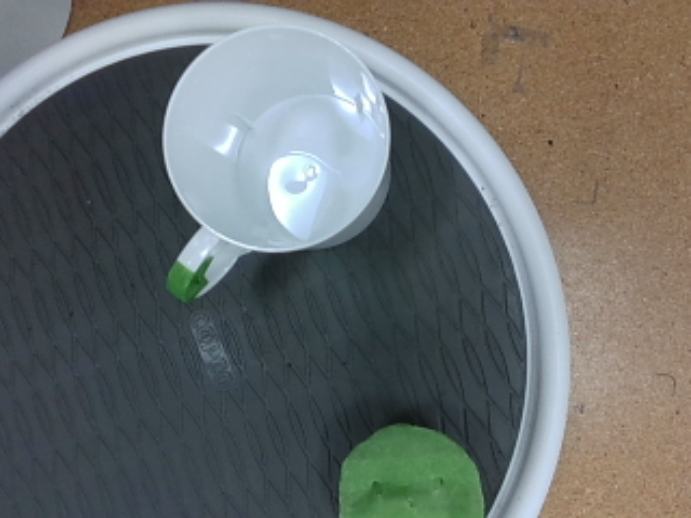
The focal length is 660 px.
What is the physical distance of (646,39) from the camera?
458 millimetres

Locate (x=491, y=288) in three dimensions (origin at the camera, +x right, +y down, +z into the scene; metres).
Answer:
(0.057, 0.013, 0.281)

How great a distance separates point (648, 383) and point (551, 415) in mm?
215

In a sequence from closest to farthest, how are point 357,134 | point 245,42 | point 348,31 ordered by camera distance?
1. point 245,42
2. point 357,134
3. point 348,31

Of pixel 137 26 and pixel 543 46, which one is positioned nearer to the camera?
pixel 137 26

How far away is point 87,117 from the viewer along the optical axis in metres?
0.299

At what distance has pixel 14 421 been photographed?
29.4 cm

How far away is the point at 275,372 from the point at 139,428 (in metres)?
0.064

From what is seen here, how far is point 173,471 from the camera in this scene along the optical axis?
28.8 cm

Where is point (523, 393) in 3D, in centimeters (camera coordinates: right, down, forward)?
(7.0, 5.6, 27.6)

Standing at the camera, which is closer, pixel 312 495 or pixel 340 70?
pixel 340 70

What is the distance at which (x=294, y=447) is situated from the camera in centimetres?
28.5

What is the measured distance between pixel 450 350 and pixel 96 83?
19.7 cm

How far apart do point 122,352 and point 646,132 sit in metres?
0.364

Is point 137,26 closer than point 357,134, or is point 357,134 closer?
point 357,134

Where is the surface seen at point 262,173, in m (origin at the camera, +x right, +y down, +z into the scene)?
(-0.039, -0.035, 0.272)

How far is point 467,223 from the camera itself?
283 mm

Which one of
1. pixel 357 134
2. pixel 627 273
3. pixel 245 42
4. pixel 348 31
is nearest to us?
pixel 245 42

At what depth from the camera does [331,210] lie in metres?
0.261

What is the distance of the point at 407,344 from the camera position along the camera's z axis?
0.929ft

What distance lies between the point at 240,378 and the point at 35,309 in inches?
3.85

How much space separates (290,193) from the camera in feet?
0.884

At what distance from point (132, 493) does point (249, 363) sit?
0.075 metres
